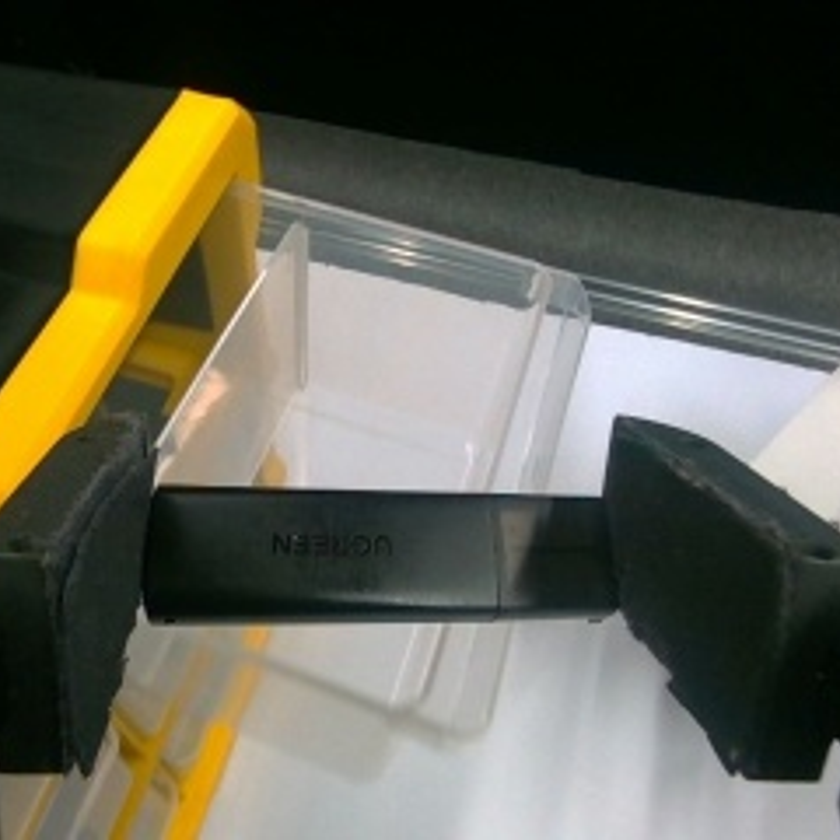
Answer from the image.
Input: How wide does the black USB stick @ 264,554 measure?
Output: 1.5 cm.
